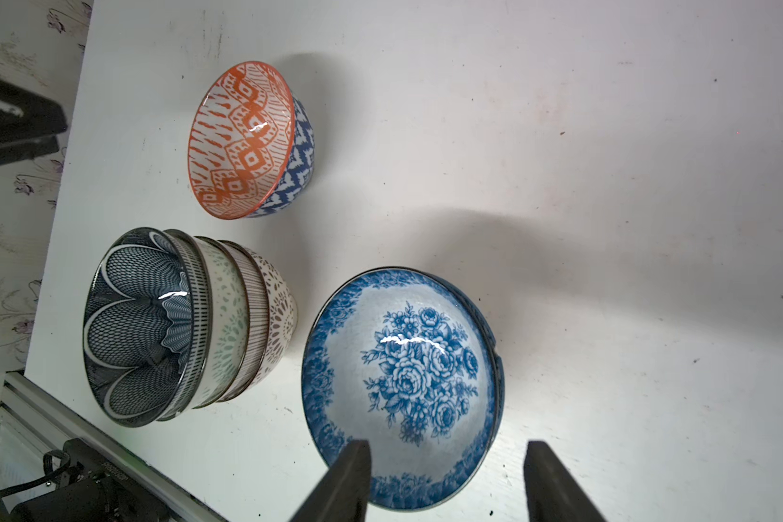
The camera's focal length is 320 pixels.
the blue floral bowl near x=401, y=378 lateral displacement (metres; count right as positive):
-0.028
